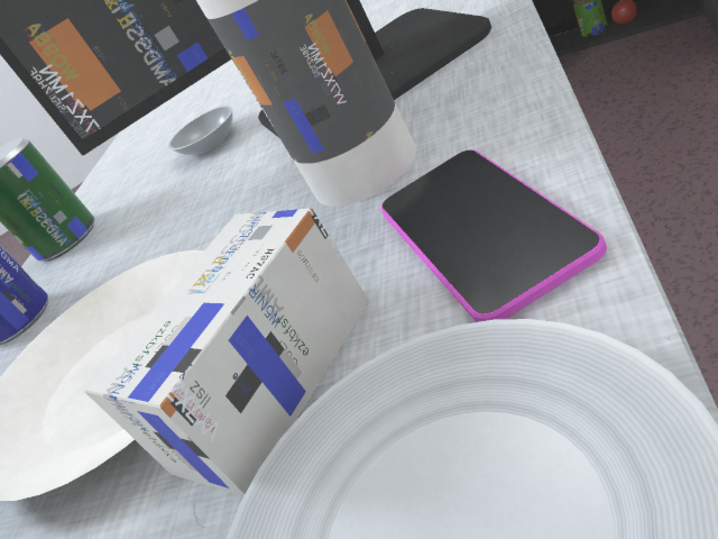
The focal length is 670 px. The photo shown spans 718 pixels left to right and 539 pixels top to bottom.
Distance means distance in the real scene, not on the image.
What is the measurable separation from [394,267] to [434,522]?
0.589ft

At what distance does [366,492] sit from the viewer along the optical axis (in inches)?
11.47

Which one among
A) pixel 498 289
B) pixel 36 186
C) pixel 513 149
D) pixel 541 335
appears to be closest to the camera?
pixel 541 335

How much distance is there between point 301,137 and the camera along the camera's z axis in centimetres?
47.1

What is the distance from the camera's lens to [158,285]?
515 mm

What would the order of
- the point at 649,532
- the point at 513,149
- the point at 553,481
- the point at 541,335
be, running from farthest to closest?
the point at 513,149 → the point at 541,335 → the point at 553,481 → the point at 649,532

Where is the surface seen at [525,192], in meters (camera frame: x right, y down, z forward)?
(0.098, -0.045, 0.396)

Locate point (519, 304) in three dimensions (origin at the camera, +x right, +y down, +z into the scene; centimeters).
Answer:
(8.0, 1.7, 33.4)

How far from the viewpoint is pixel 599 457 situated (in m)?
0.252

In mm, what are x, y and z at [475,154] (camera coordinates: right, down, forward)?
(78, -78, 455)

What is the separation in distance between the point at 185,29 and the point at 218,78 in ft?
1.219

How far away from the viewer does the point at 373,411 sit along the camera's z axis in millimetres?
316

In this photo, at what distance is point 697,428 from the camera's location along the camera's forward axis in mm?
233

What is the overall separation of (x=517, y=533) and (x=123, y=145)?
810 millimetres

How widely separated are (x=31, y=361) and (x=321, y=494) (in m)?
0.310

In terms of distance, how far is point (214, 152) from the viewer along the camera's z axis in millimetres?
724

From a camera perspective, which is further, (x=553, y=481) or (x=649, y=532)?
(x=553, y=481)

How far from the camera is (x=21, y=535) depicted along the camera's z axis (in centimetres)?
38.4

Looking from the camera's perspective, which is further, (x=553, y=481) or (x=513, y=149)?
(x=513, y=149)

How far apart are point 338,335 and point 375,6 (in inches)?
24.20

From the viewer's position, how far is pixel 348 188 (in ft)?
1.611

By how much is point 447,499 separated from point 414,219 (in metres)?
0.201
